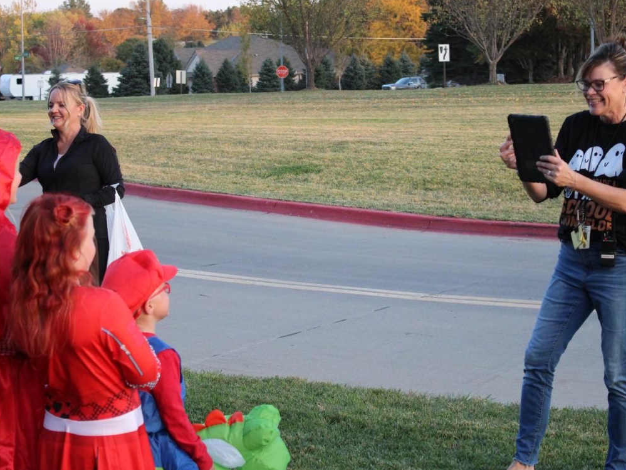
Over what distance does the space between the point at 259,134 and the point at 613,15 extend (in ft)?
46.1

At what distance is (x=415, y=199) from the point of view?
14202mm

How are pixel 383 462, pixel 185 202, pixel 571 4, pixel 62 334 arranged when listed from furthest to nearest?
pixel 571 4, pixel 185 202, pixel 383 462, pixel 62 334

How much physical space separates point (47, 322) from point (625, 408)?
8.56 feet

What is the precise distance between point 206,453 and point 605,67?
2.39 metres

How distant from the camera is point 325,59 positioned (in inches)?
2881

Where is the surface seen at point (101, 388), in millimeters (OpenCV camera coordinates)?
(-716, 519, 3037)

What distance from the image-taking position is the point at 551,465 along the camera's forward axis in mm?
4373

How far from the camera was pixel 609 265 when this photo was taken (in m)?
3.94

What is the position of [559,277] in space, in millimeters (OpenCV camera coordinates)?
(1169, 202, 4201)

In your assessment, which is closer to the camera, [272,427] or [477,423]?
[272,427]

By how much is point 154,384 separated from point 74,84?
3554 millimetres

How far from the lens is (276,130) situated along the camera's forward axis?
23736 millimetres

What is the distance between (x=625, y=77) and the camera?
3.97m

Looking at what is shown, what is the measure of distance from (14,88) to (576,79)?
238 ft

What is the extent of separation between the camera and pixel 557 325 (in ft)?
13.7

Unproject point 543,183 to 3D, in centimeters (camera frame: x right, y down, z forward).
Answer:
(108, -24, 414)

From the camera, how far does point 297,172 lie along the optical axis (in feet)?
56.3

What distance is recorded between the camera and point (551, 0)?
1401 inches

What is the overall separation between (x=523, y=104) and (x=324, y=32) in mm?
19033

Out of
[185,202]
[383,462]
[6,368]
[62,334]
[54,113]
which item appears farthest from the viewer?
[185,202]

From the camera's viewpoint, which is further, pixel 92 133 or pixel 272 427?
pixel 92 133

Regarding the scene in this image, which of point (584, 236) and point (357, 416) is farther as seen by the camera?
point (357, 416)
